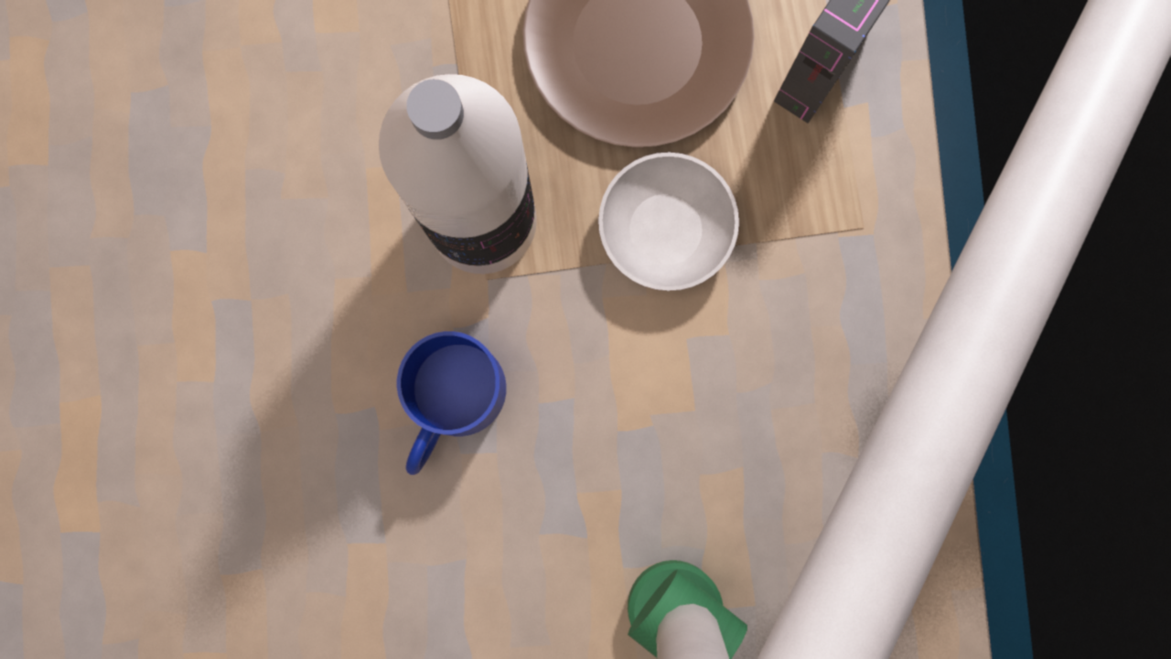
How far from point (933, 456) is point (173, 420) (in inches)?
26.76

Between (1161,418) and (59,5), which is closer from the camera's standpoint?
(59,5)

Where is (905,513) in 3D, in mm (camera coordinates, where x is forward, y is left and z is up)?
(434, -117, -67)

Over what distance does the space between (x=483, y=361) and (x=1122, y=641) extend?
837 mm

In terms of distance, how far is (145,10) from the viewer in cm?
98.0

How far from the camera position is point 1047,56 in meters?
1.411

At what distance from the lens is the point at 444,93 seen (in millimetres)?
650

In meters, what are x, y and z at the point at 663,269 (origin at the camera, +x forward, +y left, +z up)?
(0.947, -0.063, 0.048)

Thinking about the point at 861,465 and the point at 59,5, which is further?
the point at 59,5

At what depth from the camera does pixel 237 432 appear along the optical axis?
94.1cm

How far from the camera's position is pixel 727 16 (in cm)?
96.3

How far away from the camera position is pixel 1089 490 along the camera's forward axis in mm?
1375

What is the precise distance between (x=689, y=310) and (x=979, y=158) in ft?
2.898

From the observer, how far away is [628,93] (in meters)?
0.966

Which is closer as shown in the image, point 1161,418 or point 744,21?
point 744,21

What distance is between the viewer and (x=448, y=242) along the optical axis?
2.704ft

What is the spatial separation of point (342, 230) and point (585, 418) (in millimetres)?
249

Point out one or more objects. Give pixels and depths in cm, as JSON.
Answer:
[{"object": "bowl", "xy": [669, 221], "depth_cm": 95.4}, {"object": "bottle", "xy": [461, 170], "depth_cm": 69.3}]
